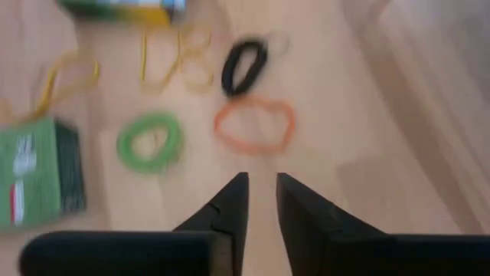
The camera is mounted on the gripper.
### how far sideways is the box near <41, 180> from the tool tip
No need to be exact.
150mm to the left

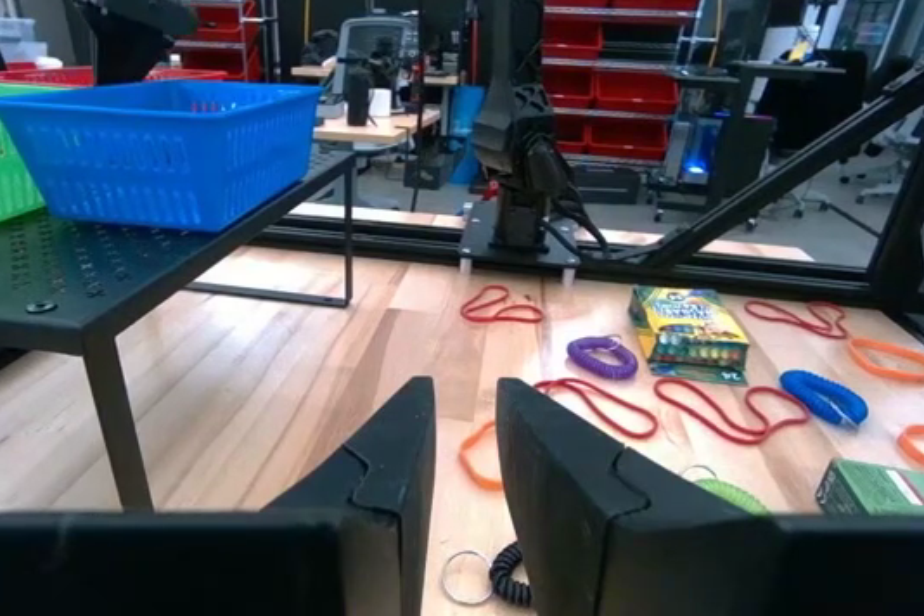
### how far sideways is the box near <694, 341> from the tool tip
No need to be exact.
203mm to the right

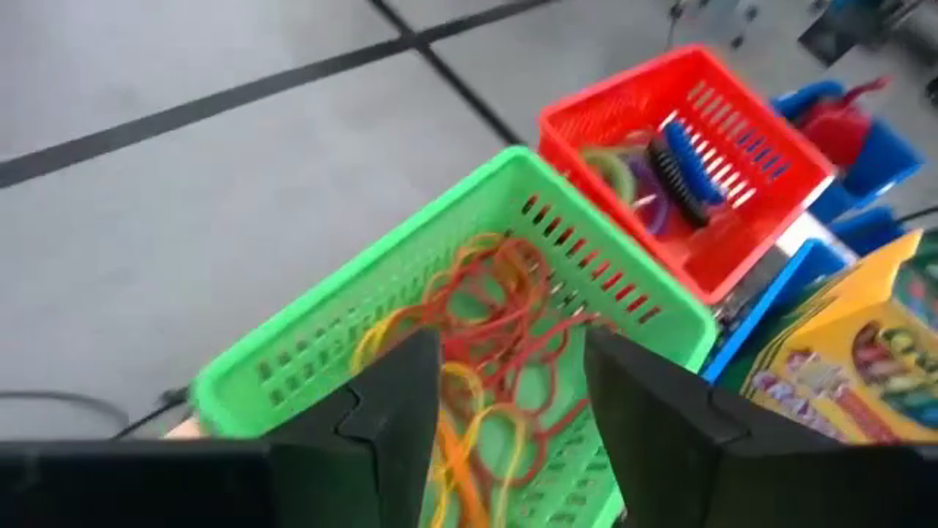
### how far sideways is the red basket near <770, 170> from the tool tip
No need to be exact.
165mm to the right

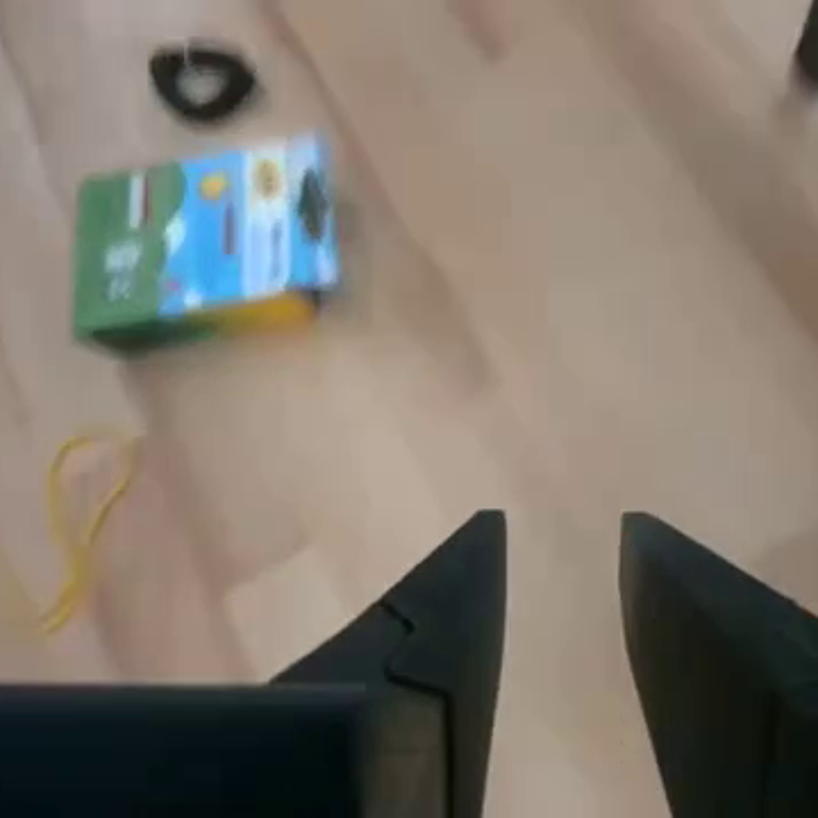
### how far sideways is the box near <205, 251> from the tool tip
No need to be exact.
133mm to the left

